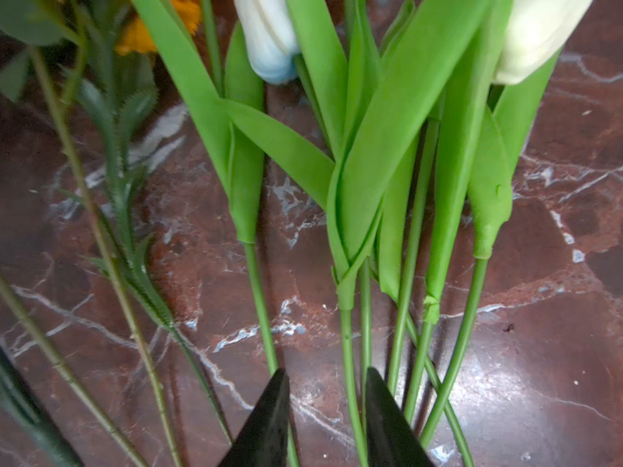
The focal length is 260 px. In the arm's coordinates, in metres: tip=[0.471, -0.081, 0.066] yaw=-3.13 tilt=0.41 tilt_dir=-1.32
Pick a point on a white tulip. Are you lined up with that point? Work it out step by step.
White tulip: pixel (542, 23)
Spot straight below the gripper: (332, 327)
Offset right in the picture: about 0.066 m
Offset up in the picture: about 0.109 m
Picture right, in the arm's axes = (cos(yaw), sin(yaw)) = (cos(-3.13), sin(-3.13)) = (-1.000, -0.012)
Picture up, in the arm's axes = (-sin(yaw), cos(yaw)) = (0.012, -1.000)
Move = offset right * picture right + offset up * picture up = 0.066 * (-1.000, -0.012) + 0.109 * (0.012, -1.000) = (-0.065, -0.110) m
New position = tip + move = (0.471, -0.081) + (-0.065, -0.110) = (0.406, -0.191) m
Distance to move = sqrt((-0.065)^2 + (-0.110)^2) = 0.128 m
Lined up (within 0.02 m)? 0.128 >= 0.02, so no
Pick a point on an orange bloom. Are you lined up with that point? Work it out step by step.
Orange bloom: pixel (135, 41)
Spot straight below the gripper: (332, 327)
Offset right in the picture: about -0.086 m
Offset up in the picture: about 0.129 m
Picture right, in the arm's axes = (cos(yaw), sin(yaw)) = (cos(-3.13), sin(-3.13)) = (-1.000, -0.012)
Picture up, in the arm's axes = (-sin(yaw), cos(yaw)) = (0.012, -1.000)
Move = offset right * picture right + offset up * picture up = -0.086 * (-1.000, -0.012) + 0.129 * (0.012, -1.000) = (0.088, -0.128) m
New position = tip + move = (0.471, -0.081) + (0.088, -0.128) = (0.559, -0.209) m
Distance to move = sqrt(0.088^2 + (-0.128)^2) = 0.155 m
Lined up (within 0.02 m)? 0.155 >= 0.02, so no
